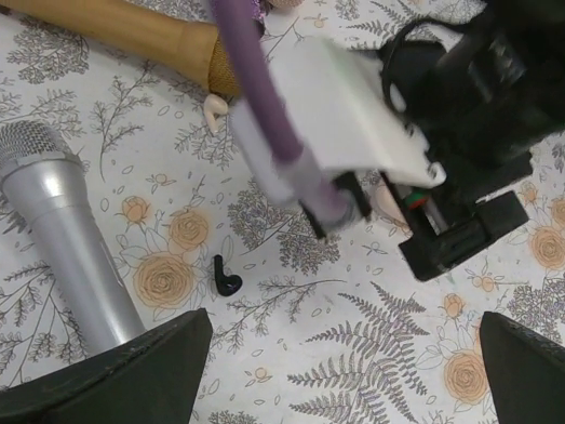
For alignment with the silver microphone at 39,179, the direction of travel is left.
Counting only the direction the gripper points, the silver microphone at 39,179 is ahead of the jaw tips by 13.4 centimetres.
